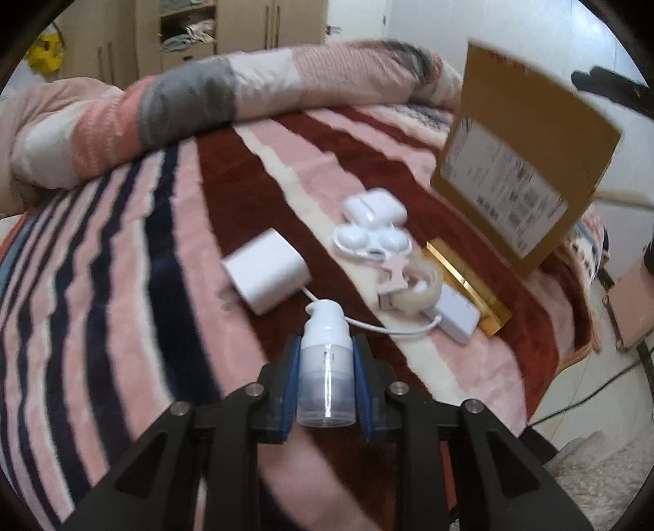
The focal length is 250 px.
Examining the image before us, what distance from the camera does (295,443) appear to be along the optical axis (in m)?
0.107

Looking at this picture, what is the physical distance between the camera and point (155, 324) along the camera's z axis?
0.139m

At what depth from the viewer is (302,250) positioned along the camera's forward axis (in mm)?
187

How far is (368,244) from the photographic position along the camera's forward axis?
0.605 feet

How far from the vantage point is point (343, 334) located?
0.369 ft

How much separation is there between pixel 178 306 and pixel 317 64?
564 mm

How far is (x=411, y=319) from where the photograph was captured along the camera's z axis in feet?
0.519

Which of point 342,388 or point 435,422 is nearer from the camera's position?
point 435,422

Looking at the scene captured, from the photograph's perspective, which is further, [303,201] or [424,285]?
[303,201]

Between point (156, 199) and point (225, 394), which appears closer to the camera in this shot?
point (225, 394)

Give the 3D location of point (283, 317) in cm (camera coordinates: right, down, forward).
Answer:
(-2.6, 2.5, 15.2)

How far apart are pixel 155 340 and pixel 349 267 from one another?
145 millimetres

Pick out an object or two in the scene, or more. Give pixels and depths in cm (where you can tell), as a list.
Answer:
- striped blanket [102,261]
- rolled patchwork duvet [229,90]: 33.0 cm

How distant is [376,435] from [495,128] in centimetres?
23.7

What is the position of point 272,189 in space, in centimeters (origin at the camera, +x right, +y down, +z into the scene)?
(-5.2, -8.4, 22.7)

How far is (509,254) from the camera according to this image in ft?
0.641

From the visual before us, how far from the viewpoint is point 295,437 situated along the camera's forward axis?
0.108m

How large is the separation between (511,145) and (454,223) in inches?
3.95
